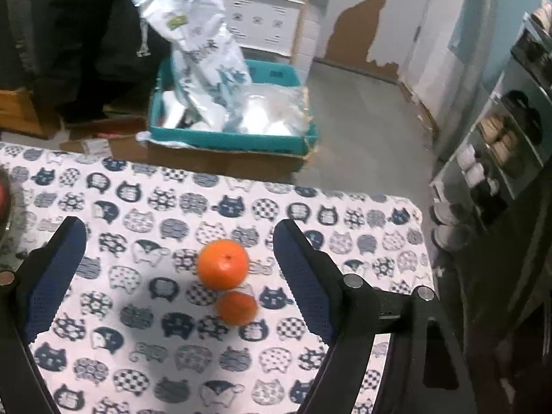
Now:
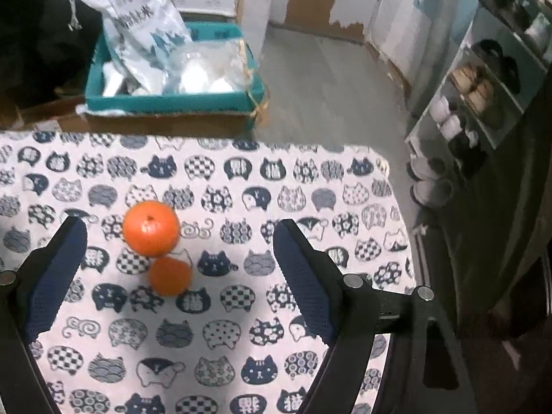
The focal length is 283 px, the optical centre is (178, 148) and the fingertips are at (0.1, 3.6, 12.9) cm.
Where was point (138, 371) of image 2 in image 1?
[200, 392]
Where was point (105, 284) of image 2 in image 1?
[174, 313]
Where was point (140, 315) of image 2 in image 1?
[206, 343]
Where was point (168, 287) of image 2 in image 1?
[232, 317]
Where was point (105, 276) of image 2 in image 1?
[174, 305]
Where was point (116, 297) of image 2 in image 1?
[184, 325]
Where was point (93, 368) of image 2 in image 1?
[158, 390]
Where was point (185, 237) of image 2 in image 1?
[249, 273]
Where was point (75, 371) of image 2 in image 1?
[141, 392]
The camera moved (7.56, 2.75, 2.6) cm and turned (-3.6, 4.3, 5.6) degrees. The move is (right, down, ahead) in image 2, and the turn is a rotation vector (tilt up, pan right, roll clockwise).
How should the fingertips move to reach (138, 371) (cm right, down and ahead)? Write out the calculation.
Match in image 1: (200, 392)
Lens distortion: too large to triangulate
Depth by eye ≈ 22.4 cm
Right of the camera ≈ -4.2 cm
Down from the camera ≈ 23.2 cm
Offset = (right, down, depth) - fingertips = (-4.2, 23.2, 22.4) - (0.1, 3.6, 12.9) = (-4.3, 19.6, 9.5) cm
Between the fingers? no
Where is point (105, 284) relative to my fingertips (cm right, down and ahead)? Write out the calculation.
Match in image 1: (174, 313)
Lens distortion: too large to triangulate
Depth by eye ≈ 29.4 cm
Right of the camera ≈ -8.6 cm
Down from the camera ≈ 15.8 cm
Offset = (right, down, depth) - fingertips = (-8.6, 15.8, 29.4) - (0.1, 3.6, 12.9) = (-8.7, 12.2, 16.5) cm
Between the fingers? no
